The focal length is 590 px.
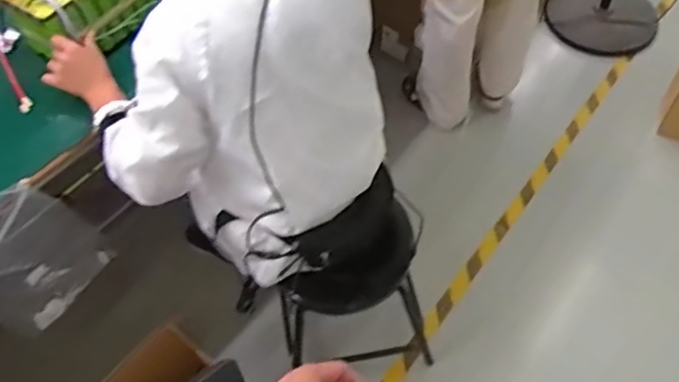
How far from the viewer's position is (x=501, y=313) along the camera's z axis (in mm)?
1608

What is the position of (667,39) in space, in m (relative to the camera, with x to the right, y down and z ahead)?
(1.136, -0.523, 1.946)

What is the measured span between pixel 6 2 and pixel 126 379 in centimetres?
76.7

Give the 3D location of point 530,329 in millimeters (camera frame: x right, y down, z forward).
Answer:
(529, 381, 1617)

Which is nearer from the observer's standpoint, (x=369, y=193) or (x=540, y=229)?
(x=369, y=193)

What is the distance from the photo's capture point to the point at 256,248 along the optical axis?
114.3cm

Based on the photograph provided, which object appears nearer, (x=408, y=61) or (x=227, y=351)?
(x=227, y=351)

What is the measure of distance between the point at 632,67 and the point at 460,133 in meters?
0.622

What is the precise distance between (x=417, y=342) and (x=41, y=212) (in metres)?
0.896

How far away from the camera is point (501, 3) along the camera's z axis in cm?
152.2

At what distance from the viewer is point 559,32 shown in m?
2.166

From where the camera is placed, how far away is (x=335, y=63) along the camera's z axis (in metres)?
0.989

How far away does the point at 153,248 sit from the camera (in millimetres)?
1765

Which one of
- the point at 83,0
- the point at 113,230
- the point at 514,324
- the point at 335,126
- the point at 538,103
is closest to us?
the point at 335,126

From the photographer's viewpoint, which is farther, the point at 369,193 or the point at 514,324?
the point at 514,324

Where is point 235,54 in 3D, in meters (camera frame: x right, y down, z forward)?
(-0.156, -0.208, 0.904)

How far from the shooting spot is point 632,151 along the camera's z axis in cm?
173.6

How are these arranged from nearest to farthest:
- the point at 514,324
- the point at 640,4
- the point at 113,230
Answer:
the point at 514,324 → the point at 113,230 → the point at 640,4

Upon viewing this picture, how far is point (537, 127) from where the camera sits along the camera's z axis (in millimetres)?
2302

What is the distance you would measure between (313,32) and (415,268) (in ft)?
3.778

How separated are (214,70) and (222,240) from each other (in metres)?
0.393

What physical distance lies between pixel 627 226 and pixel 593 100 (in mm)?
451

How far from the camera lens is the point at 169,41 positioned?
0.891 metres
